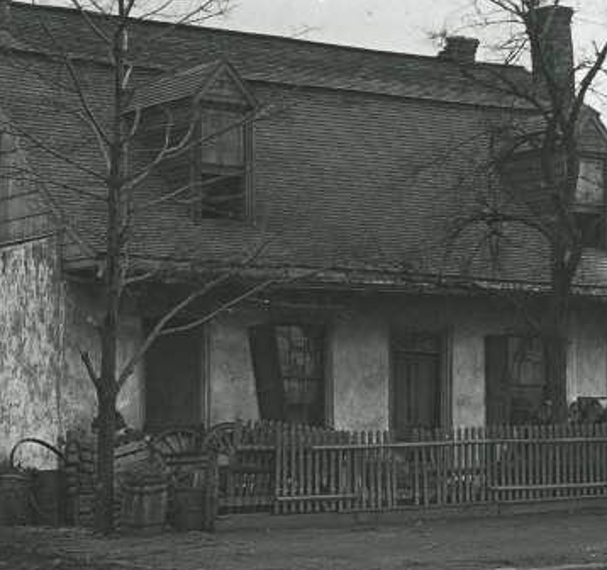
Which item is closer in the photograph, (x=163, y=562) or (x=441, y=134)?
(x=163, y=562)

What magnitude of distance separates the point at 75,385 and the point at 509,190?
281 inches

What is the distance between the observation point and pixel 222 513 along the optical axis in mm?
17012

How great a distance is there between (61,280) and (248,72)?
4.65 metres

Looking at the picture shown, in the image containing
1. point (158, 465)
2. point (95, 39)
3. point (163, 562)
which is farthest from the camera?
point (95, 39)

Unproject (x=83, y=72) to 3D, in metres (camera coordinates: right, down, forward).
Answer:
(-2.81, -2.73, 20.14)

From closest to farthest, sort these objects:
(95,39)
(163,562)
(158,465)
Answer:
(163,562) < (158,465) < (95,39)

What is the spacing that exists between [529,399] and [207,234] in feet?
18.9

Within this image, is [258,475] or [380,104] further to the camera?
[380,104]

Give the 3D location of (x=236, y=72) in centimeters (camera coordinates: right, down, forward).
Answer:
(-83, -264, 1957)

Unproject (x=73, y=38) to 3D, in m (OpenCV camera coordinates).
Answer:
(-3.00, -3.22, 20.54)

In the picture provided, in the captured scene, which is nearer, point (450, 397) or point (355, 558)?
point (355, 558)

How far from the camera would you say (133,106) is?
1956cm

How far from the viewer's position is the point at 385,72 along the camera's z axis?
24.1 m

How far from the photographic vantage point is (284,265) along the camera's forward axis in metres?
19.4

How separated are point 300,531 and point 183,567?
11.9 feet

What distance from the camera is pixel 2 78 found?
20.3 m

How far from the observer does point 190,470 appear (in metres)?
16.5

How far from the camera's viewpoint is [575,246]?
21260 mm

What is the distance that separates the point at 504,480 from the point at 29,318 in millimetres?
6212

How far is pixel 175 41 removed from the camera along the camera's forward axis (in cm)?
2159

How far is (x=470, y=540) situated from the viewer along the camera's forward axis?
15.9 m

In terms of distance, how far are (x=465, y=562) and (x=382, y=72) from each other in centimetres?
1166
